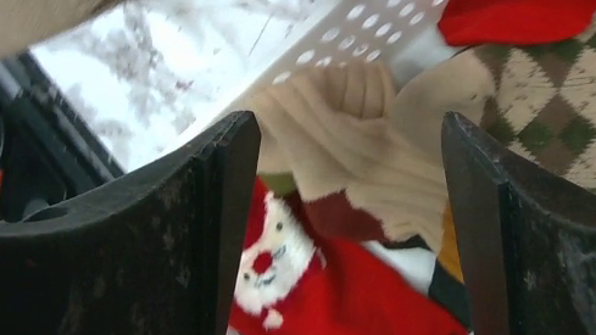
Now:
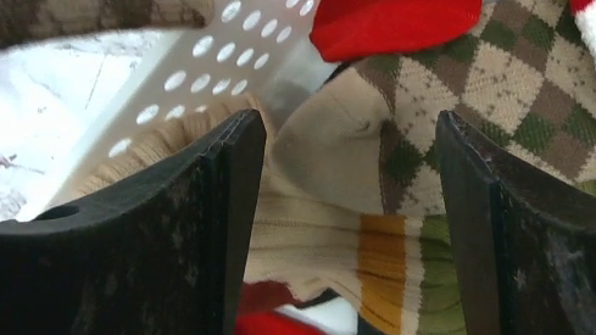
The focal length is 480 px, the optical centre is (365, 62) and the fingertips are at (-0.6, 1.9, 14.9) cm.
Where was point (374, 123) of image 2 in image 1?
[480, 96]
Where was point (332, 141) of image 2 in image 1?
[441, 106]
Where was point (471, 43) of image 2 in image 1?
[577, 46]
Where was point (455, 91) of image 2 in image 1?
[554, 84]
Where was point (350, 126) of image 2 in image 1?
[459, 95]
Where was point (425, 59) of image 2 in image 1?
[534, 52]
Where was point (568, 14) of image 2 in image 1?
out of view
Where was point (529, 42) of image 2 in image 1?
out of view
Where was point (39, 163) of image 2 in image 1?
[208, 91]
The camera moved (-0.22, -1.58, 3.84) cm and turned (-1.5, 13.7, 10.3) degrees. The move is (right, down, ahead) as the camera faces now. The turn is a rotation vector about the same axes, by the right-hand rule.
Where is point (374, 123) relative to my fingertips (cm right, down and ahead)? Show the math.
Match in image 1: (480, 96)
Lens distortion: small
With the camera's turn undone = (480, 96) rotated by (1.5, -13.7, -10.3) degrees = (367, 72)
Disparity in y = 72 - 123 = -51 px
Pixels from centre = 72 - 62 = 10 px
Depth = (focal length × move down - pixels from centre × move ahead) / disparity = (480 × (-1.58) - 10 × 3.84) / (-51) = (-758.4 - 38.4) / (-51) = -796.8 / (-51) = 15.6 cm
Right of the camera = (x - centre x) × depth / focal length = (374 - 365) × 15.6 / 480 = 0.3 cm
Down from the camera = (y - centre y) × depth / focal length = (123 - 62) × 15.6 / 480 = 2.0 cm
From the fingertips = (right, down, depth) - fingertips = (0.3, 2.0, 15.6) - (-0.6, 1.9, 14.9) = (0.9, 0.1, 0.7) cm
If I closed now, would that point be between the fingertips? yes
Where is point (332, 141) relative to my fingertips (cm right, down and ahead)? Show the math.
Match in image 1: (441, 106)
Lens distortion: small
With the camera's turn undone = (441, 106) rotated by (1.5, -13.7, -10.3) degrees = (332, 89)
Disparity in y = 89 - 141 = -52 px
Pixels from centre = 89 - 62 = 27 px
Depth = (focal length × move down - pixels from centre × move ahead) / disparity = (480 × (-1.58) - 27 × 3.84) / (-52) = (-758.4 - 103.68) / (-52) = -862.08 / (-52) = 16.6 cm
Right of the camera = (x - centre x) × depth / focal length = (332 - 365) × 16.6 / 480 = -1.1 cm
Down from the camera = (y - centre y) × depth / focal length = (141 - 62) × 16.6 / 480 = 2.7 cm
From the fingertips = (right, down, depth) - fingertips = (-1.1, 2.7, 16.6) - (-0.6, 1.9, 14.9) = (-0.5, 0.8, 1.7) cm
If I closed now, would that point be between the fingertips? no
